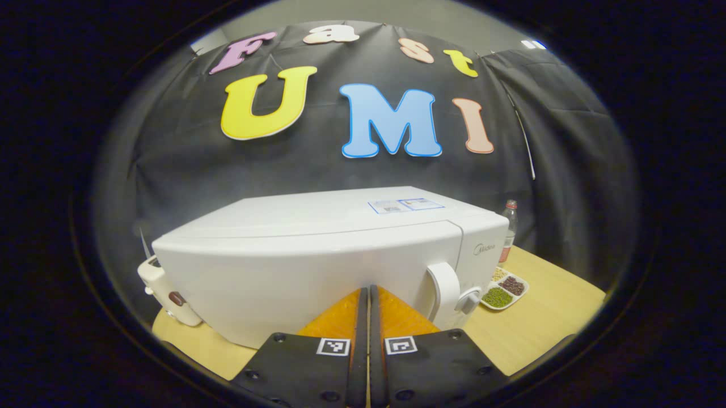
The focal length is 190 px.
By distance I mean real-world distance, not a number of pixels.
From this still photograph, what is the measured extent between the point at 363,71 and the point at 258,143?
0.48m

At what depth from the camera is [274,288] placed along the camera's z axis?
12.5 centimetres

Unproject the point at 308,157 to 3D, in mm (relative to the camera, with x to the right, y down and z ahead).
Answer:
(-173, -176, 518)

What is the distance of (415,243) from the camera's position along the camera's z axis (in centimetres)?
14.0

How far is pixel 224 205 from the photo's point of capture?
46.0 centimetres

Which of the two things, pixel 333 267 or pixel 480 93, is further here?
pixel 480 93

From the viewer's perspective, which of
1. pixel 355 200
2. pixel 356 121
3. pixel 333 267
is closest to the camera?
pixel 333 267

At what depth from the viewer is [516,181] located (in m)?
0.71

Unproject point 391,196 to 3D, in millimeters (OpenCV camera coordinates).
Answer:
(44, -22, 303)

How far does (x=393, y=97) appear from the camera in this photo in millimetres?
539

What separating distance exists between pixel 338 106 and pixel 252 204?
445mm

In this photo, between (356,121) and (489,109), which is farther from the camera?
(489,109)

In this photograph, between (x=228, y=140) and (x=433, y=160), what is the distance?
28.11 inches

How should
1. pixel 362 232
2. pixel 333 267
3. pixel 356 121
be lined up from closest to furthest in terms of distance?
pixel 333 267
pixel 362 232
pixel 356 121

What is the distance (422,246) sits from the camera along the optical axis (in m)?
0.14

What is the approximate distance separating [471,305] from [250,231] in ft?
0.90

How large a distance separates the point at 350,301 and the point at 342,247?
47 millimetres

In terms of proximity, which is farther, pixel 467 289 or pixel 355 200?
pixel 355 200

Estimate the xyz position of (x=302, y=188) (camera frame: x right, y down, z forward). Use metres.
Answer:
(-0.194, -0.066, 0.534)

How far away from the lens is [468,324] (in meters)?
0.25

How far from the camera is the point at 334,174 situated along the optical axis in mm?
551

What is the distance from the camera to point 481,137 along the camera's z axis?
2.078 feet

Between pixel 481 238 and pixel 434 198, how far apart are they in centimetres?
13.4
